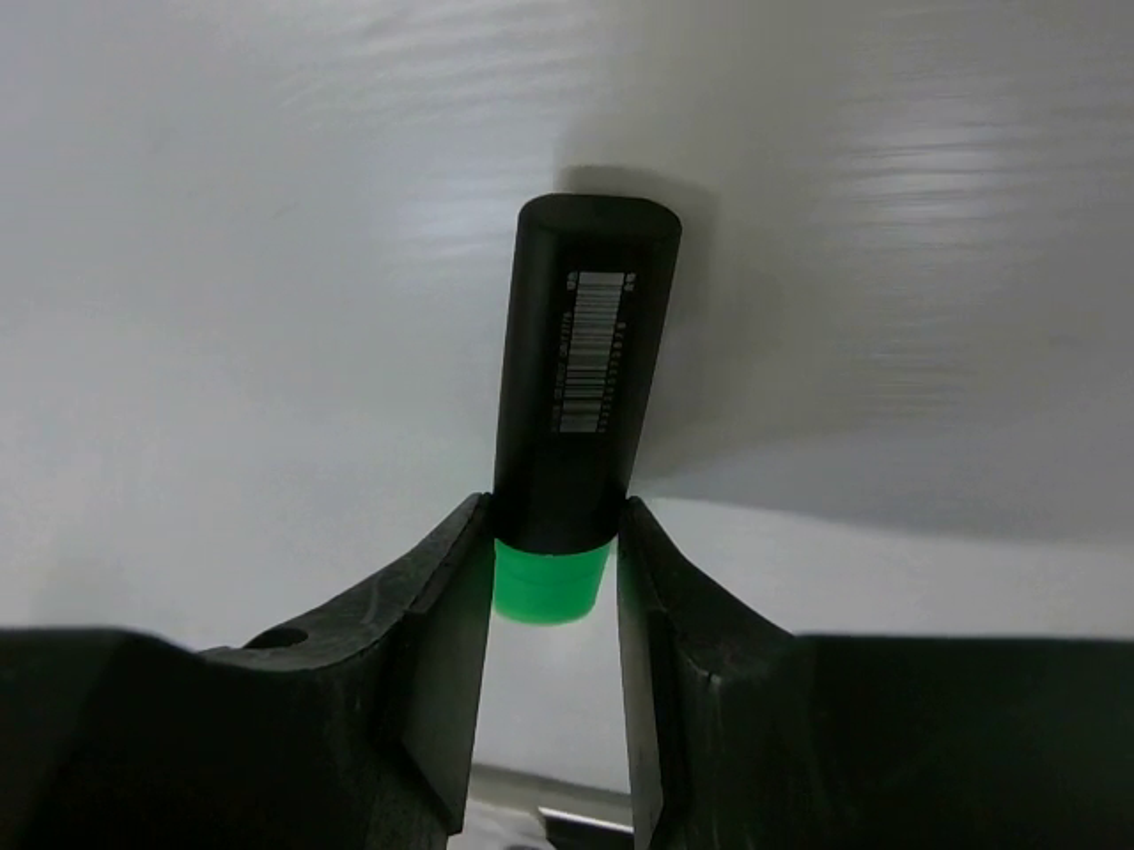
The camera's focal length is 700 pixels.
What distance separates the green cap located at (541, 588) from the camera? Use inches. 5.9 inches
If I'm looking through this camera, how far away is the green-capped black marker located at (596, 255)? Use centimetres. 9.9 centimetres
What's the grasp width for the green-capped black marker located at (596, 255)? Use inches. 1.0 inches
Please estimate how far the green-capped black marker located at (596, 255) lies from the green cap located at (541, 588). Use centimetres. 7.9 centimetres
